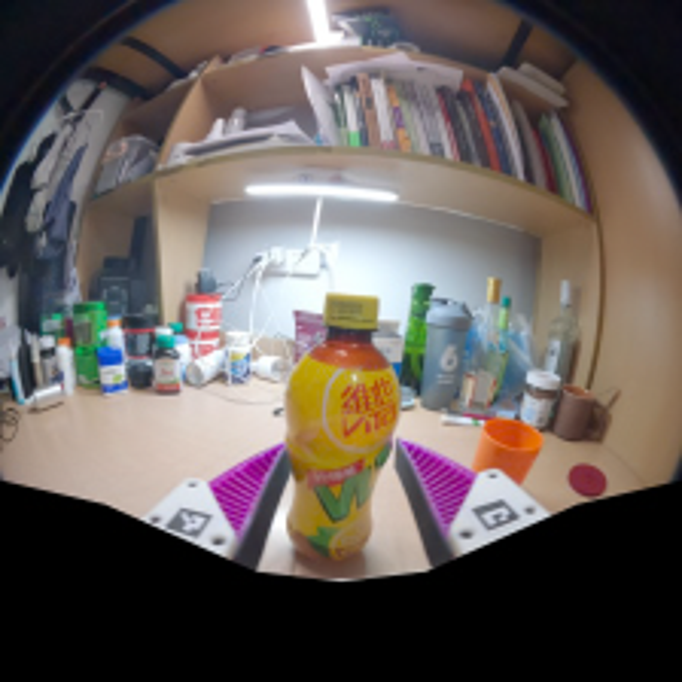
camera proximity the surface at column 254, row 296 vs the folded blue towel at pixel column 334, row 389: Not in view
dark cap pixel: column 141, row 321
